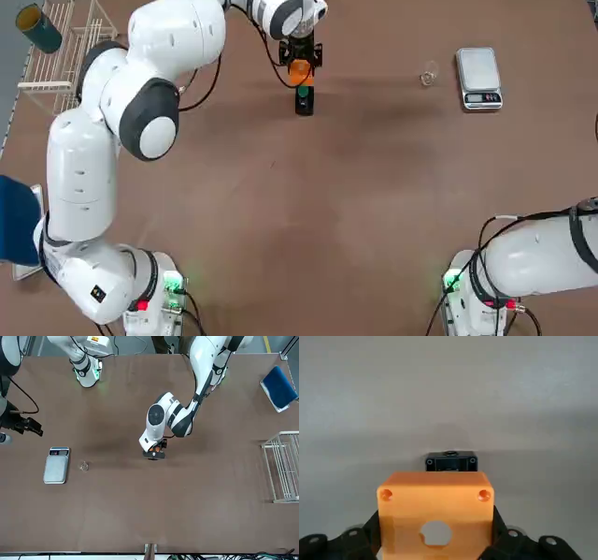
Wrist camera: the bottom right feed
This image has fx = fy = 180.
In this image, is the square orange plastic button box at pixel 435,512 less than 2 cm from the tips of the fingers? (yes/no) no
